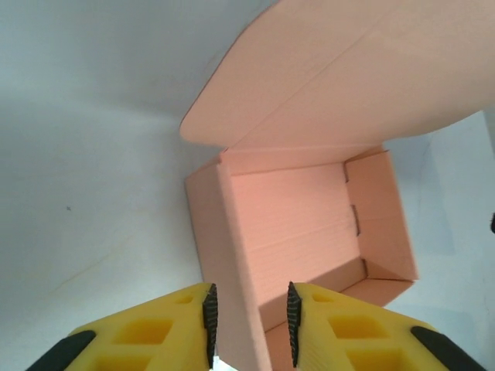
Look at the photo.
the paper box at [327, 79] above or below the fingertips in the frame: above
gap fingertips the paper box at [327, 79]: 8 cm
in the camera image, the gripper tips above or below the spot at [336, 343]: above
